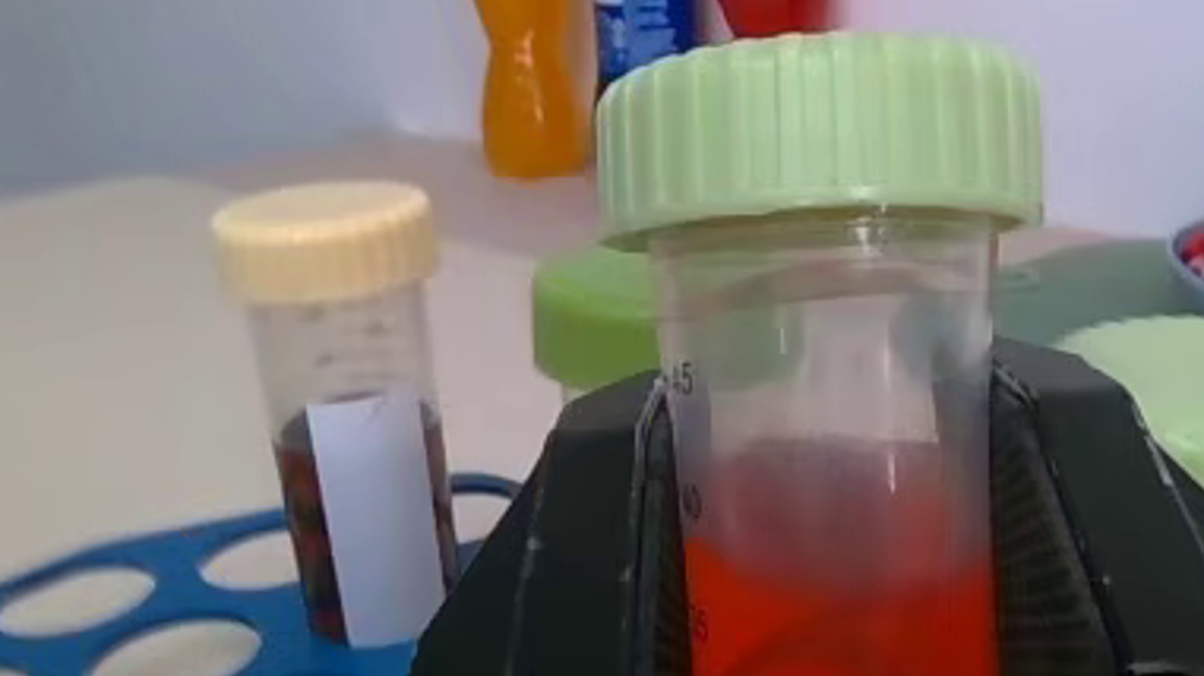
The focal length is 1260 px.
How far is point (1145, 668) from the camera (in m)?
0.07
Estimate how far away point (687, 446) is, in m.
0.09
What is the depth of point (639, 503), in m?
0.08
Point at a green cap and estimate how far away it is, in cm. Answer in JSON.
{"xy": [839, 118], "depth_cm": 8.1}
